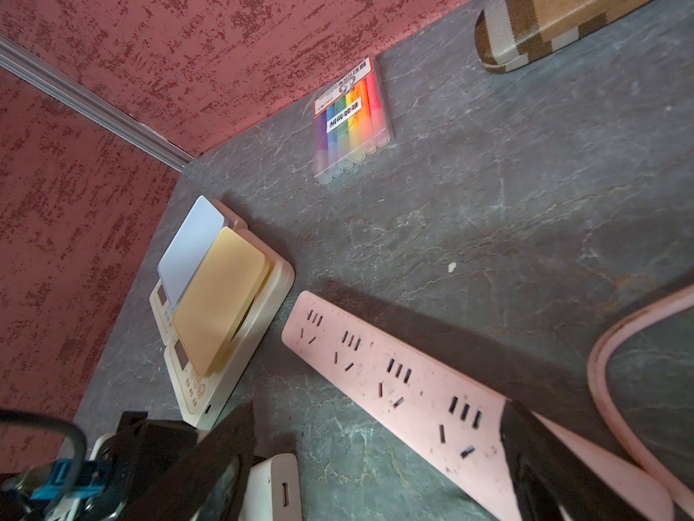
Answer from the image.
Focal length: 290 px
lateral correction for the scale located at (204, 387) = Left: 6.7 inches.
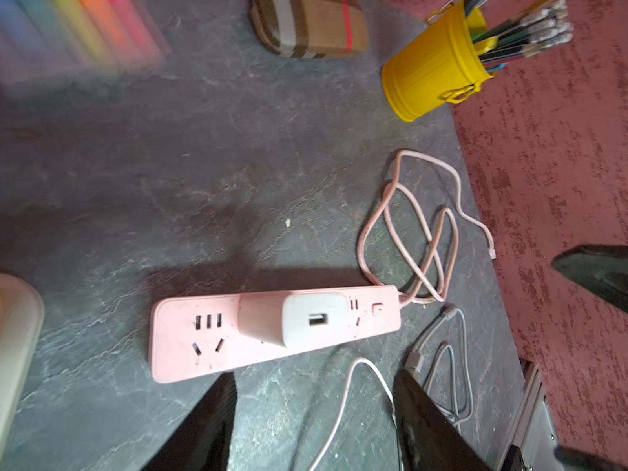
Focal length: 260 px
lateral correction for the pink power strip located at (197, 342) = Left: 2.8 inches.
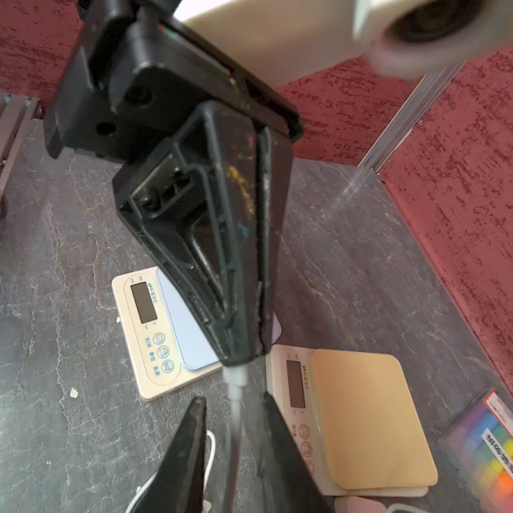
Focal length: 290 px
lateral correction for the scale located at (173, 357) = Left: 2.3 inches.
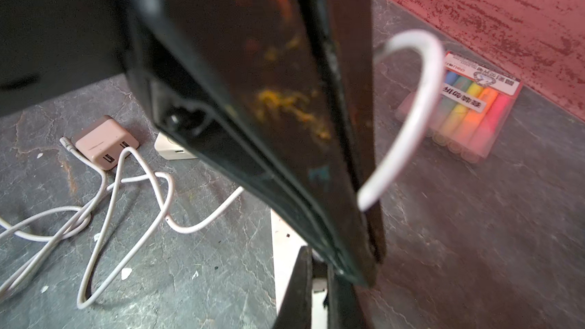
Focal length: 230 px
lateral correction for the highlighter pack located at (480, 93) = Right: 7.7 inches.
